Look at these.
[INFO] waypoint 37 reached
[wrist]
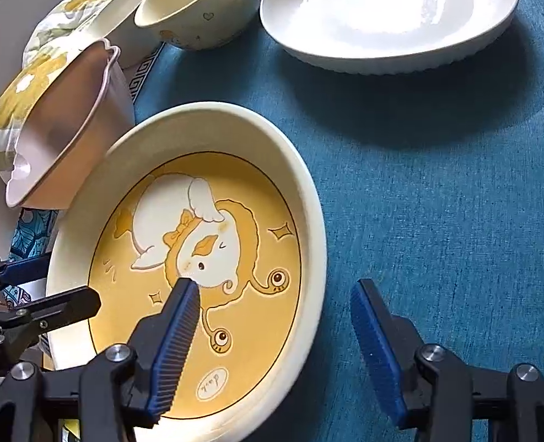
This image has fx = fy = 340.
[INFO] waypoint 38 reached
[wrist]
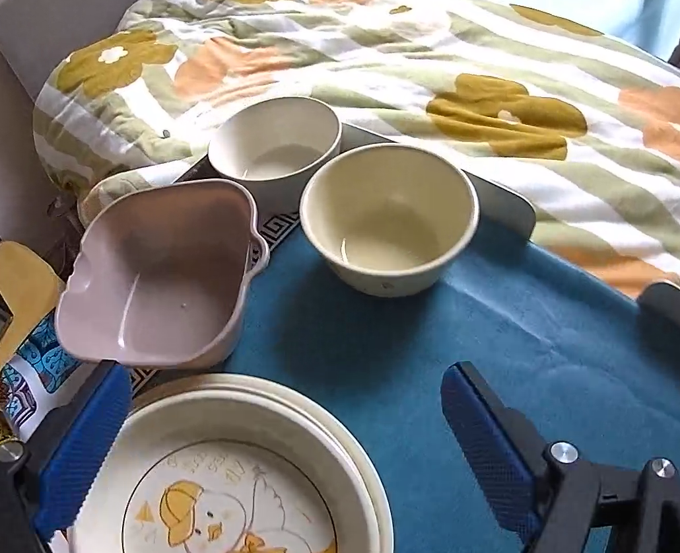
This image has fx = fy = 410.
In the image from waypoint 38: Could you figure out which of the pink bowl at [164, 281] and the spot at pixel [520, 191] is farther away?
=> the spot at pixel [520, 191]
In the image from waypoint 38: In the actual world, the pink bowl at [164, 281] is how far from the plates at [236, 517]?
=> 20.0 cm
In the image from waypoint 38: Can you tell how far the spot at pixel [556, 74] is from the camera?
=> 67.5 cm
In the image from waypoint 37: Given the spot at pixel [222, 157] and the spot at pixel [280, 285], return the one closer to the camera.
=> the spot at pixel [280, 285]
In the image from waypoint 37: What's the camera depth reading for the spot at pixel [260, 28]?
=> 24.2 cm
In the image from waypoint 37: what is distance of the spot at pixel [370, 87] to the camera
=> 17.8 cm
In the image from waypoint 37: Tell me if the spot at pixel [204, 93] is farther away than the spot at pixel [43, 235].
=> no
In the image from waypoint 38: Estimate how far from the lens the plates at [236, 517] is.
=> 19.2 cm
